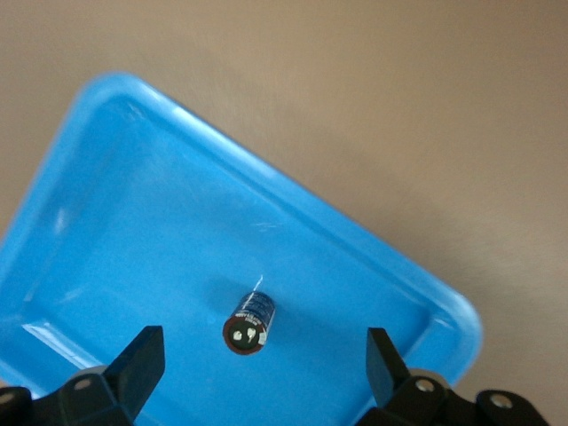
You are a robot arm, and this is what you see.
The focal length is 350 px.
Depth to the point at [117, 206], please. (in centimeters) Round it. ~27 cm
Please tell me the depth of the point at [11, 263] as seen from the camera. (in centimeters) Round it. ~27 cm
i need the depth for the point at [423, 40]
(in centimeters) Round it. ~24 cm
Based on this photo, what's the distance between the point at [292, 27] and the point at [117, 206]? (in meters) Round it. ~0.19 m
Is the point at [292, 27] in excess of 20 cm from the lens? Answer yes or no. yes
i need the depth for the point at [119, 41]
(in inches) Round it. ~10 in
